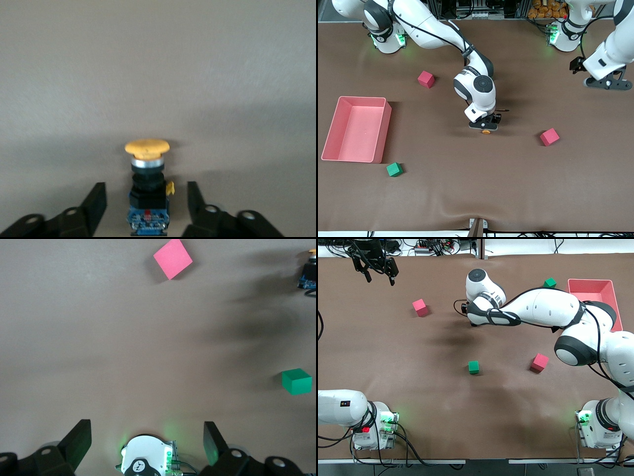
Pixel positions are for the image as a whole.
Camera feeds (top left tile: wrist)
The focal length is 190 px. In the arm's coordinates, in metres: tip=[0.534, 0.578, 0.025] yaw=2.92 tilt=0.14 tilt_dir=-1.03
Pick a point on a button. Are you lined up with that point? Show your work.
Button: pixel (147, 148)
Spot straight below the gripper: (146, 188)
Gap right in the picture ≈ 0.002 m
Gap up in the picture ≈ 0.035 m
Picture right, in the arm's axes = (cos(yaw), sin(yaw)) = (cos(2.92), sin(2.92)) = (-0.976, 0.220)
Picture up, in the arm's axes = (-sin(yaw), cos(yaw)) = (-0.220, -0.976)
Move = gap right · picture right + gap up · picture up = 0.002 · (-0.976, 0.220) + 0.035 · (-0.220, -0.976) = (-0.010, -0.034) m
Target = tip + move = (0.534, 0.578) + (-0.010, -0.034) = (0.524, 0.544) m
Length of the move = √((-0.010)² + (-0.034)²) = 0.035 m
Lined up (within 0.02 m)? 0.035 ≥ 0.02, so no
